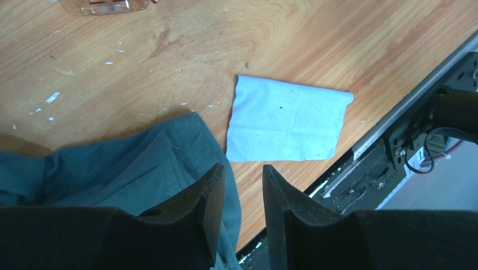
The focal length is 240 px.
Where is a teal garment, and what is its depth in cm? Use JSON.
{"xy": [127, 172], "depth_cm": 14.1}
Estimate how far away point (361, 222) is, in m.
0.03
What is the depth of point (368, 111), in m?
0.28
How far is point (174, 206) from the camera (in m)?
0.08
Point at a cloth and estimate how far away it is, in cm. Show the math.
Pixel: (286, 122)
Endpoints: (283, 159), (295, 84)
Size in the image = sqrt((295 - 283)^2 + (159 - 84)^2) = 76 px
Actual size ≈ 7.4 cm
Depth = focal length * actual size / size in the image = 240 * 7.4 / 76 = 23.4 cm
